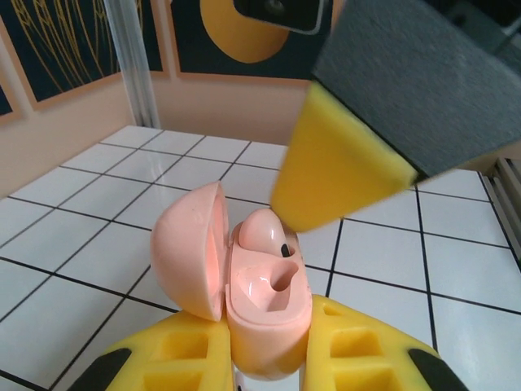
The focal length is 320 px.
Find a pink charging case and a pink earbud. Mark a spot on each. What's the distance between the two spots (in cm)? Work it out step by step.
Pink charging case: at (207, 273), depth ~ 6.7 cm
Pink earbud: at (261, 234), depth ~ 9.0 cm
Gap in the image plane ~ 1.3 cm
Depth gap = 9.0 - 6.7 = 2.3 cm
Straight-line distance = sqrt(gap in the image plane**2 + depth gap**2) = sqrt(1.3**2 + 2.3**2) = 2.6 cm
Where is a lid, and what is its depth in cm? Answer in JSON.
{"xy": [189, 239], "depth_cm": 6.9}
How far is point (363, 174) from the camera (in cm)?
7.8
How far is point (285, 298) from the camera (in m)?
0.077
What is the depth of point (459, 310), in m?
0.314
